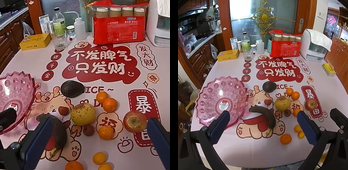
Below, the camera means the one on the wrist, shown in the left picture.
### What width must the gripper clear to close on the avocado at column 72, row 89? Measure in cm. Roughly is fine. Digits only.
7

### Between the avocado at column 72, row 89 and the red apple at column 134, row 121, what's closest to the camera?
red apple

